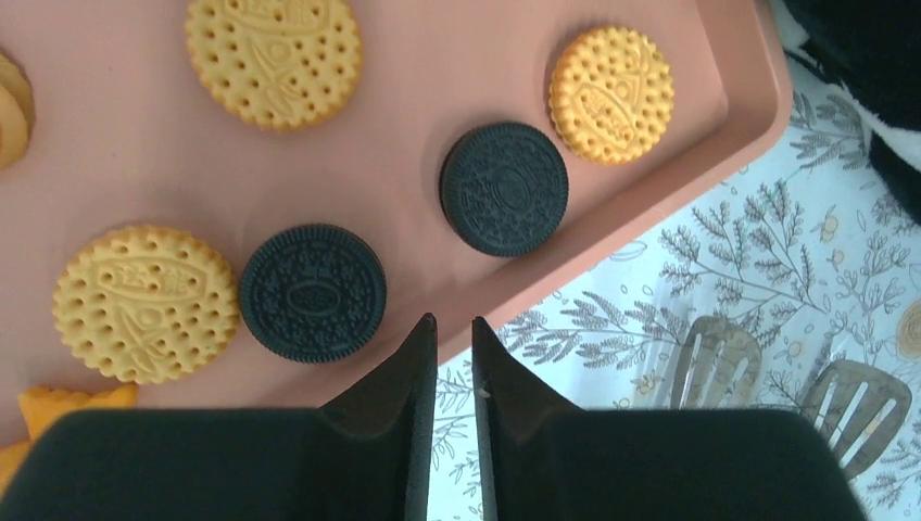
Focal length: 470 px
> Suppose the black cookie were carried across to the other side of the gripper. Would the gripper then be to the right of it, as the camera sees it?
no
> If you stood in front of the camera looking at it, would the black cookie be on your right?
yes
